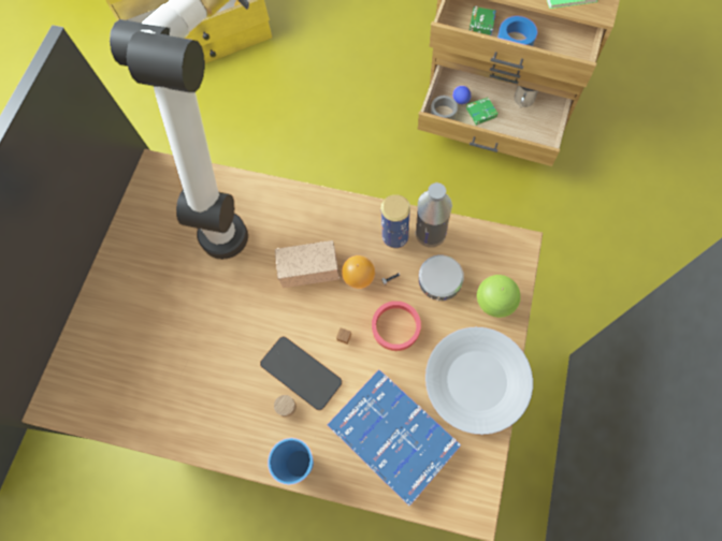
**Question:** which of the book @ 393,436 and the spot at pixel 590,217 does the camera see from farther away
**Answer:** spot at pixel 590,217

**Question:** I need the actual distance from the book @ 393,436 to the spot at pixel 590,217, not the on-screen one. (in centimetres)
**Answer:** 143.4

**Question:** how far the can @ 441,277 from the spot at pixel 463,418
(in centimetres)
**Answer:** 26.1

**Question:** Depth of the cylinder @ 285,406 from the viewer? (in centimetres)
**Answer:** 103.2

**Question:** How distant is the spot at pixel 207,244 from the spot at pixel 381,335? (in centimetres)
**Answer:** 38.0

